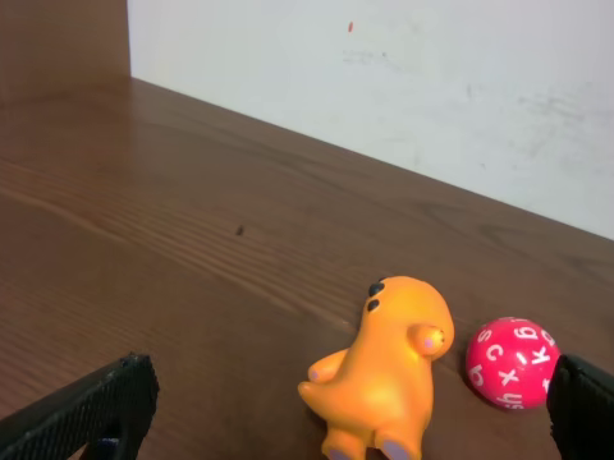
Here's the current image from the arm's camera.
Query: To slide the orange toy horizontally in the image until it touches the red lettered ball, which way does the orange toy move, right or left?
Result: right
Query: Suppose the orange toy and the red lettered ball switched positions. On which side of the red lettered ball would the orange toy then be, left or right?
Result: right
